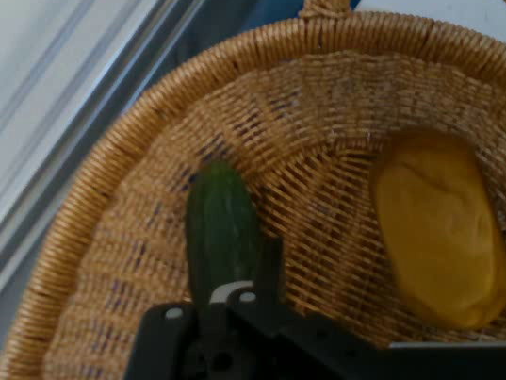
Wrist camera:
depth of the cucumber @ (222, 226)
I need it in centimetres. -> ~26.9 centimetres
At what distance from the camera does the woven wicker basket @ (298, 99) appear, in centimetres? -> ~28.6 centimetres
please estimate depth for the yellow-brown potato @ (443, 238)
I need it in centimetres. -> ~23.0 centimetres
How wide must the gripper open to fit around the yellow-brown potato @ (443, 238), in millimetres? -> ~45 millimetres
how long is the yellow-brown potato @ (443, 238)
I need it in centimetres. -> ~8.6 centimetres
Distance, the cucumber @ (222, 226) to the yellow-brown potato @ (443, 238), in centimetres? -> ~10.2 centimetres
